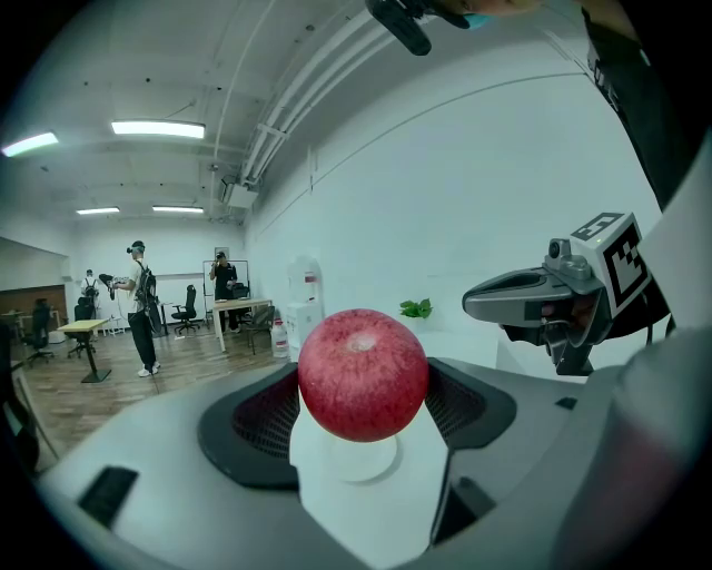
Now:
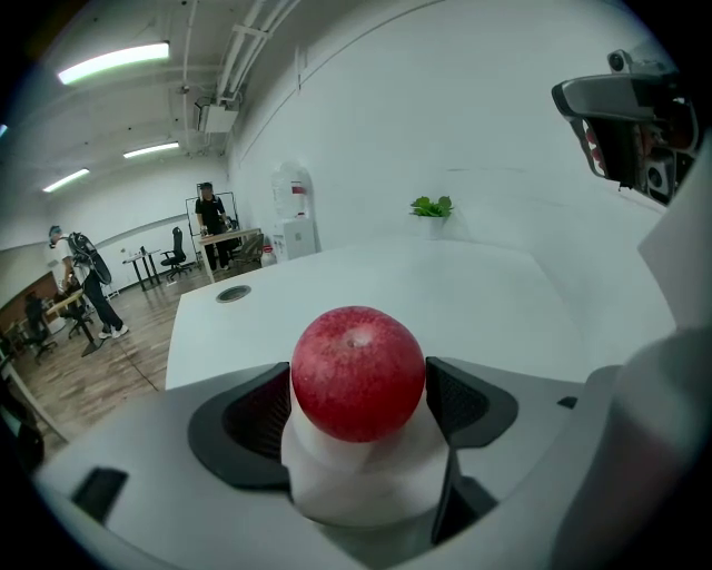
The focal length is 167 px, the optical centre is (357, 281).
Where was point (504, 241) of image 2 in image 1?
[475, 329]
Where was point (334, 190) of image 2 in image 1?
[340, 284]
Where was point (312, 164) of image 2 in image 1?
[321, 258]
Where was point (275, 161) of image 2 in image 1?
[289, 247]
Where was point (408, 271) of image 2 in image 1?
hidden
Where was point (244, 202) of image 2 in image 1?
[257, 272]
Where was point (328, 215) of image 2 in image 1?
[335, 303]
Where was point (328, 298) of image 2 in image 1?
hidden
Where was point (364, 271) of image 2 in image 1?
hidden
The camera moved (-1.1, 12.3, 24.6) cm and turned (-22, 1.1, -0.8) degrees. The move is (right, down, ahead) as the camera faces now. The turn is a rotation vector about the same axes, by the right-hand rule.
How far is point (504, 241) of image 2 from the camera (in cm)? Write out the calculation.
In image 1: (475, 329)
Lens distortion: too large to triangulate
Estimated depth ≈ 54.7 cm
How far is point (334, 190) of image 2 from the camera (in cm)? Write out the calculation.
In image 1: (340, 284)
Lens distortion: too large to triangulate
Estimated depth ≈ 111.4 cm
